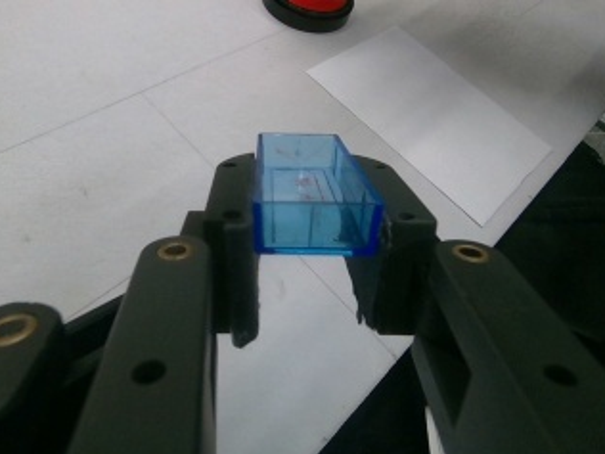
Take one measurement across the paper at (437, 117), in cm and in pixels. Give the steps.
Real span: about 14.7 cm
Endpoints: (357, 46), (516, 187)
Span in pixels = sqrt((516 - 357)^2 + (187 - 46)^2) = 213 px
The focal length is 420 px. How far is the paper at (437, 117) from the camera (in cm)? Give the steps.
Distance = focal length * real span / span in pixels = 420 * 14.7 / 213 = 29.0 cm
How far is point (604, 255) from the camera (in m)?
0.245
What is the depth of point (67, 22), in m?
0.257
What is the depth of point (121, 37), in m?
0.260
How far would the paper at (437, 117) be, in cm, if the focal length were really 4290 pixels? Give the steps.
Distance = focal length * real span / span in pixels = 4290 * 14.7 / 213 = 296.1 cm
